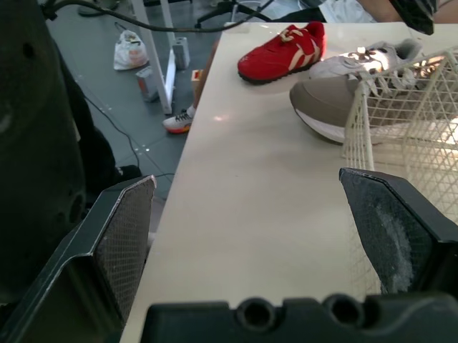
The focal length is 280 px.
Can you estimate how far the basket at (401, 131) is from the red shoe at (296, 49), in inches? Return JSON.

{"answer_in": 8.5}

